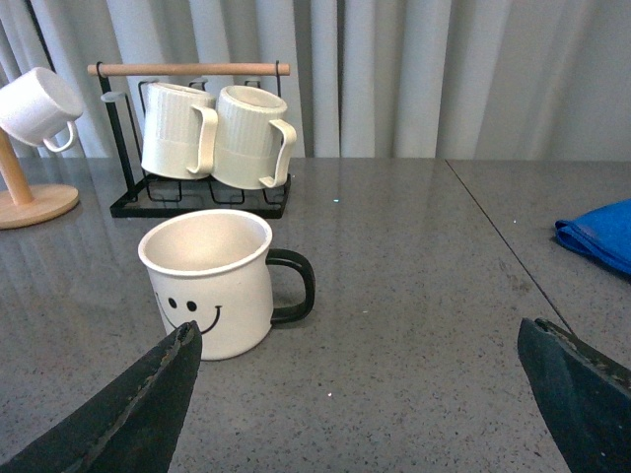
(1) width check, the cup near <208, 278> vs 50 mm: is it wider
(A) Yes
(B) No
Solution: A
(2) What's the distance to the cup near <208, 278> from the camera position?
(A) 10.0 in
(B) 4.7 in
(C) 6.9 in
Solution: A
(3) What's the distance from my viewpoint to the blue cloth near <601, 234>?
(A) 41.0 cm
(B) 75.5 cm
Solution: A
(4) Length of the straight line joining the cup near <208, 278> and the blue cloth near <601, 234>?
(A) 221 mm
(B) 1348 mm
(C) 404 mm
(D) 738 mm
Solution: C
